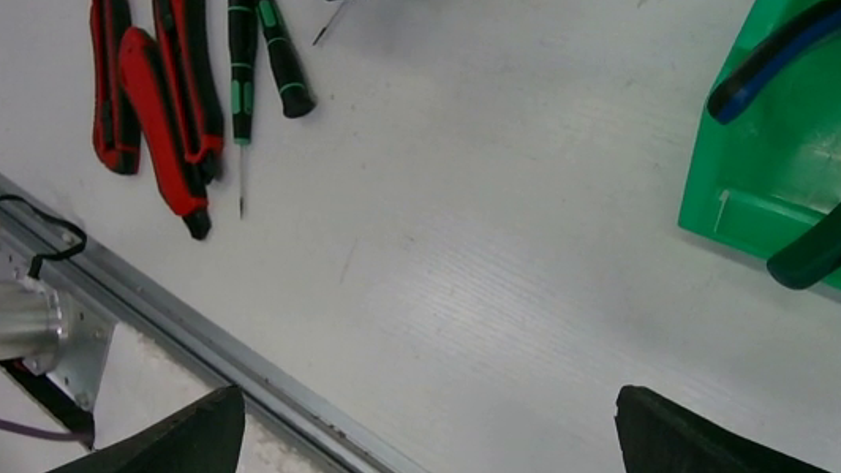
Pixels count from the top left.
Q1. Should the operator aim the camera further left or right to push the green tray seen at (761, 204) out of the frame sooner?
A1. Left

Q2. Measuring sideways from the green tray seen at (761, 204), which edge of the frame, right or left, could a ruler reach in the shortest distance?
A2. Right

